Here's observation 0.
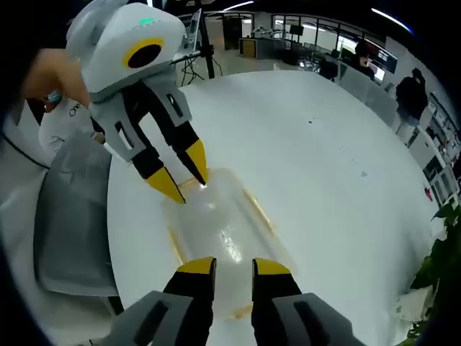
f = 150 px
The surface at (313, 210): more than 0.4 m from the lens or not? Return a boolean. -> False
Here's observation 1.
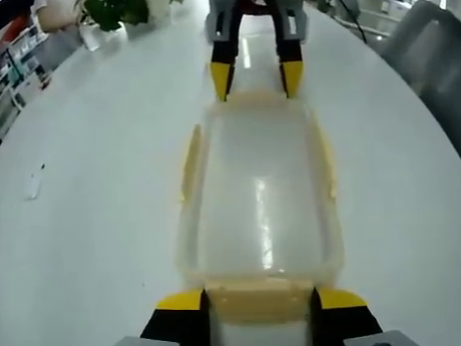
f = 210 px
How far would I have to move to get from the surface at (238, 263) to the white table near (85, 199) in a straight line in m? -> 0.170
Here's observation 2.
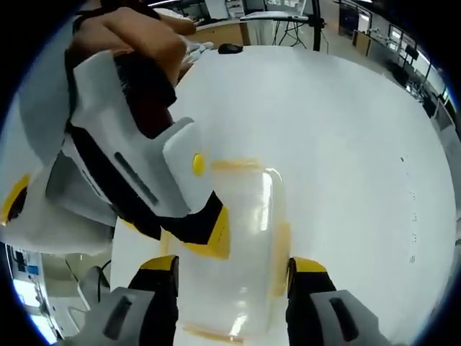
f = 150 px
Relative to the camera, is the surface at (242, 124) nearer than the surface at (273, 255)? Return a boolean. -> False
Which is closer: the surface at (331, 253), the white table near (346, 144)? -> surface at (331, 253)
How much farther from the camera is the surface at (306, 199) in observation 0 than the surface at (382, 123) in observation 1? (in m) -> 0.065
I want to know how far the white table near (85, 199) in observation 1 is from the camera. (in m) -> 0.184
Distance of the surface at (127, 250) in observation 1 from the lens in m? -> 0.149
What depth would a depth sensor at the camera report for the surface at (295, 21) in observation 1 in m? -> 0.162
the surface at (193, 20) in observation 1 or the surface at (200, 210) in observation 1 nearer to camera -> surface at (200, 210) in observation 1
